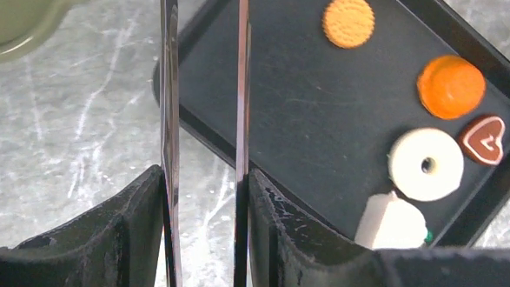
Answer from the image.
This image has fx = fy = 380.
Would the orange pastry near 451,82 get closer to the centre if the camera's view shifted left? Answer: no
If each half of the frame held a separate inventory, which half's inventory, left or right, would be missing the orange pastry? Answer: left
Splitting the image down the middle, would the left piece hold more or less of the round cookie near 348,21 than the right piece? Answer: less
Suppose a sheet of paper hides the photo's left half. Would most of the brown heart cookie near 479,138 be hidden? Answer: no
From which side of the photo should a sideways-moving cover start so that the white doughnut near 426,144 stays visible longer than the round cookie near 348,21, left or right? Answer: left
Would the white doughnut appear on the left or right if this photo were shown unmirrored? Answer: right
